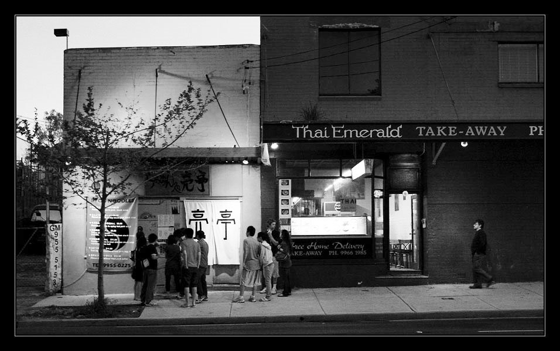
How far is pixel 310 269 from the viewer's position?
14.5 metres

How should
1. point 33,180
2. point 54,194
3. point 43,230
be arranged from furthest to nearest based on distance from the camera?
point 43,230, point 54,194, point 33,180

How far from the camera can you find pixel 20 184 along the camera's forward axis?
11.9 m

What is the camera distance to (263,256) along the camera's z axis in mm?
12922

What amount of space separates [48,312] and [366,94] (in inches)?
368

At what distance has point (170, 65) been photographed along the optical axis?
48.5 feet

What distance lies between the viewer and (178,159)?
13.8 meters

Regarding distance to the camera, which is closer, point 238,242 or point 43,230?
point 238,242

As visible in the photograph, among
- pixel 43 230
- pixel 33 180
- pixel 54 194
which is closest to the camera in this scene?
pixel 33 180

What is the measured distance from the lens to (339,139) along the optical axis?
42.9 feet

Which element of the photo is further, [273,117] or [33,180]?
[273,117]

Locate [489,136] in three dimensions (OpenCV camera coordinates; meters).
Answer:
(4.82, -0.90, 12.92)

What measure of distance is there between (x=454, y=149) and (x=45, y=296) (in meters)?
11.1

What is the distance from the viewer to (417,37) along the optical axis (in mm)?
14914

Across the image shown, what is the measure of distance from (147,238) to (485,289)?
27.4 feet

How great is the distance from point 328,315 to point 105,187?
526cm

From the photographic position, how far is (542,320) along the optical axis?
10969mm

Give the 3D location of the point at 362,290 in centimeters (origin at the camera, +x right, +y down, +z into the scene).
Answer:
(207, 289, 1405)

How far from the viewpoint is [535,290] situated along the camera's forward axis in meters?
13.5

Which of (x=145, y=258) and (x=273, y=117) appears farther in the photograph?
(x=273, y=117)

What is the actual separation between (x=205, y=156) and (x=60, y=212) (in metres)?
11.3

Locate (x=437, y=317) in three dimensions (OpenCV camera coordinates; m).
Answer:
(3.17, 2.87, 11.32)

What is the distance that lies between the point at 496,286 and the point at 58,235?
11100 mm
